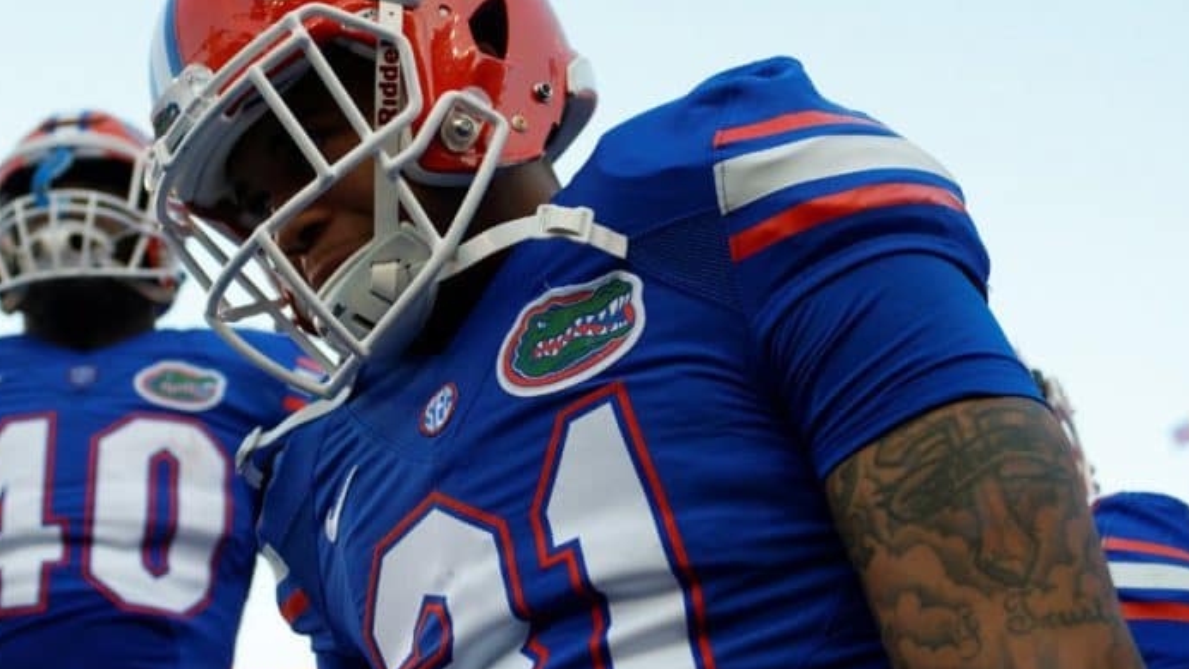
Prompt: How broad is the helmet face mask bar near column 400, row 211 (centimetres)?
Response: 24

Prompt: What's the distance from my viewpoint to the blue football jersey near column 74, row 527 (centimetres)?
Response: 300

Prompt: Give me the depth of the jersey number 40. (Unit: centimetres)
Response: 301

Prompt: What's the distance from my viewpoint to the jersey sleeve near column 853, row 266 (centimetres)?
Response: 170

